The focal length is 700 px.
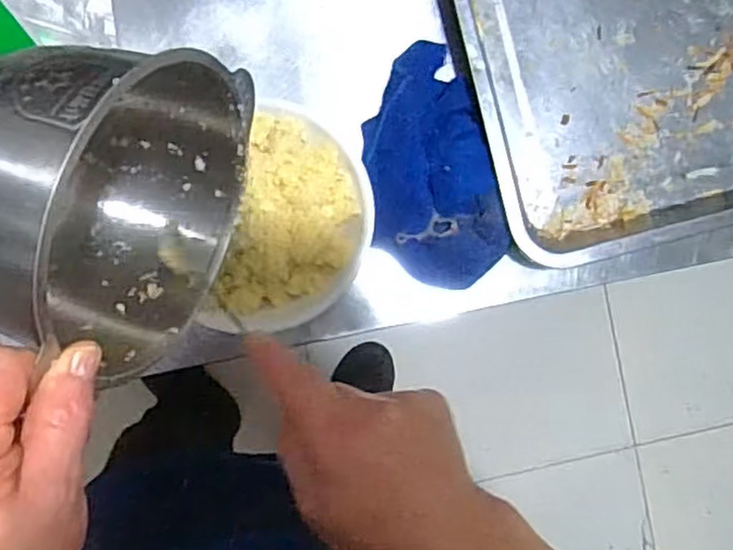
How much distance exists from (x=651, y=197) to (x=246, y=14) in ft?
1.21

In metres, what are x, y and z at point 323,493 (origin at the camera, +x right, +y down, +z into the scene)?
(-0.021, 0.108, 0.362)

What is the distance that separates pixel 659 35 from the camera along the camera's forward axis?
569 millimetres

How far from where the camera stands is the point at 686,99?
0.57 meters

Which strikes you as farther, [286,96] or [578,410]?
[578,410]

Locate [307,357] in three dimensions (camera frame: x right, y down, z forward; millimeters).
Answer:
(-109, 152, 1353)

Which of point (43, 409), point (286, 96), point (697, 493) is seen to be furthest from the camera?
point (697, 493)

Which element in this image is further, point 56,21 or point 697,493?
point 697,493

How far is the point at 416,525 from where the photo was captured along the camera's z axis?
353 mm

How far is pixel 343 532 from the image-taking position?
36.4 centimetres

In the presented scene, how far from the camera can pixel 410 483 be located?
352 millimetres

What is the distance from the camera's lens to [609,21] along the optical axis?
568 millimetres

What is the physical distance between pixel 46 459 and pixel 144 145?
21.0 centimetres

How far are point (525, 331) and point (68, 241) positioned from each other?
47.12 inches

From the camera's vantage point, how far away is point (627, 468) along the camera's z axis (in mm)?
1440

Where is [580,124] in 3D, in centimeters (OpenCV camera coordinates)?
(18.0, -12.7, 56.7)

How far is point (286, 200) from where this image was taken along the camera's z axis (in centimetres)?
50.4

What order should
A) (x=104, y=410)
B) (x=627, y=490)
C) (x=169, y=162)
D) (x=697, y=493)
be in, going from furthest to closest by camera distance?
(x=697, y=493) → (x=627, y=490) → (x=104, y=410) → (x=169, y=162)

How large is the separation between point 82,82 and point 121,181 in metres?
0.15

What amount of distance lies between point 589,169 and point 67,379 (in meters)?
0.42

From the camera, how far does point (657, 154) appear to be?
1.877 feet

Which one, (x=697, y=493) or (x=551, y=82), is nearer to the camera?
(x=551, y=82)

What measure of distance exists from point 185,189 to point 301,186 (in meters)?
0.09
